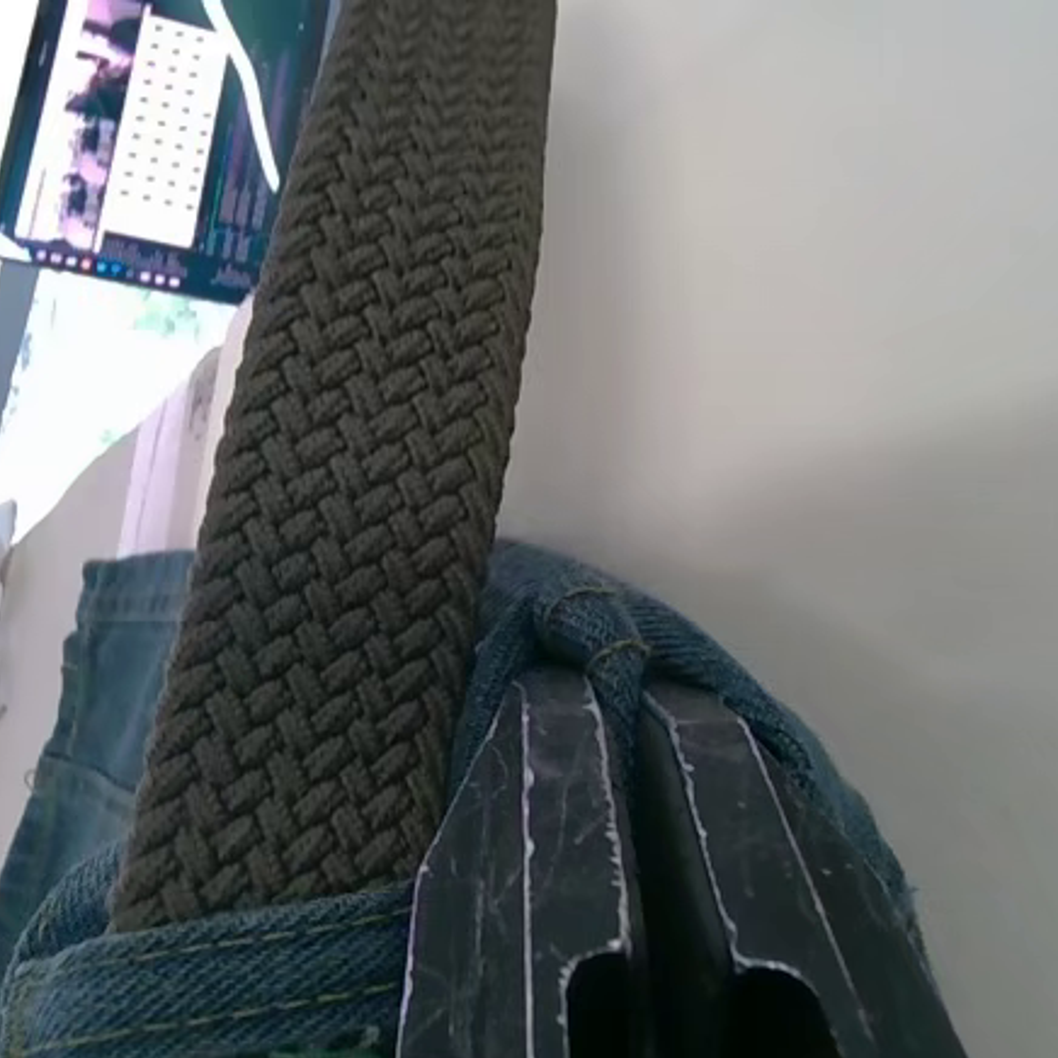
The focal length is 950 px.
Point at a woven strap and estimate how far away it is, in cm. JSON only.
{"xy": [326, 641], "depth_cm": 9.8}
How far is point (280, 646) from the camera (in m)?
0.097
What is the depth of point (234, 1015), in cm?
7.8
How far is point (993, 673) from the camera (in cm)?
9.9
